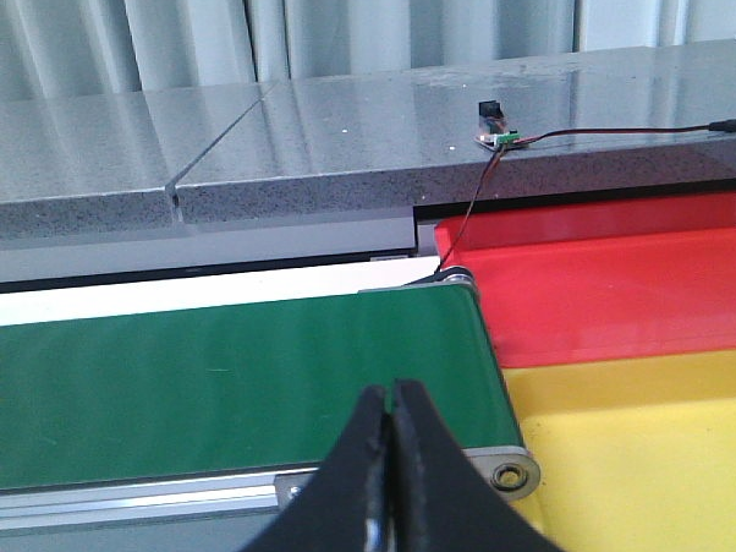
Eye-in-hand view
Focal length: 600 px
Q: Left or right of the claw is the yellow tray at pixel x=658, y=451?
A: Right.
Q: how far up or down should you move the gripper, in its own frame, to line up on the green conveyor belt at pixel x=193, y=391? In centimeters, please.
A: Down: 10.4 cm.
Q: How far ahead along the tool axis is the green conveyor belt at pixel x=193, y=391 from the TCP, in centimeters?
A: Approximately 17.9 cm.
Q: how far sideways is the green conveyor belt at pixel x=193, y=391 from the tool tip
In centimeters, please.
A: Left: 10.7 cm.
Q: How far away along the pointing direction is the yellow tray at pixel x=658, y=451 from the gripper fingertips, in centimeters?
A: Approximately 18.6 cm.
